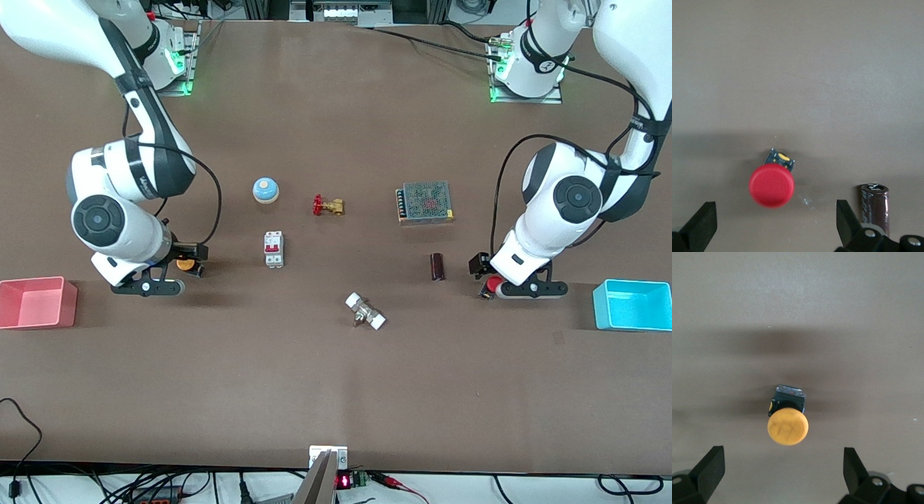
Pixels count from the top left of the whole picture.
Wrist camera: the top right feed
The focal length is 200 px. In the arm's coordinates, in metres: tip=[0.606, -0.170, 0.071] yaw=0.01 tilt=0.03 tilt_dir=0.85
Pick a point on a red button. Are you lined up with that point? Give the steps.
Red button: pixel (771, 185)
Spot straight below the gripper: (778, 197)
Gap right in the picture ≈ -0.006 m
Gap up in the picture ≈ 0.012 m
Picture right, in the arm's axes = (cos(yaw), sin(yaw)) = (cos(0.01), sin(0.01)) = (1.000, 0.010)
Picture up, in the arm's axes = (-sin(yaw), cos(yaw)) = (-0.010, 1.000)
Move = gap right · picture right + gap up · picture up = -0.006 · (1.000, 0.010) + 0.012 · (-0.010, 1.000) = (-0.006, 0.012) m
Target = tip + move = (0.606, -0.170) + (-0.006, 0.012) = (0.600, -0.158) m
Length of the move = √((-0.006)² + 0.012²) = 0.013 m
Lined up (within 0.02 m)? 0.013 < 0.02, so yes
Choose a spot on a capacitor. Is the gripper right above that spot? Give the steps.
Capacitor: pixel (874, 204)
Spot straight below the gripper: (778, 197)
Gap right in the picture ≈ 0.109 m
Gap up in the picture ≈ -0.033 m
Picture right, in the arm's axes = (cos(yaw), sin(yaw)) = (cos(0.01), sin(0.01)) = (1.000, 0.010)
Picture up, in the arm's axes = (-sin(yaw), cos(yaw)) = (-0.010, 1.000)
Move = gap right · picture right + gap up · picture up = 0.109 · (1.000, 0.010) + (-0.033) · (-0.010, 1.000) = (0.109, -0.032) m
Target = tip + move = (0.606, -0.170) + (0.109, -0.032) = (0.715, -0.202) m
Length of the move = √(0.109² + (-0.032)²) = 0.114 m
Lined up (within 0.02 m)? 0.114 ≥ 0.02, so no
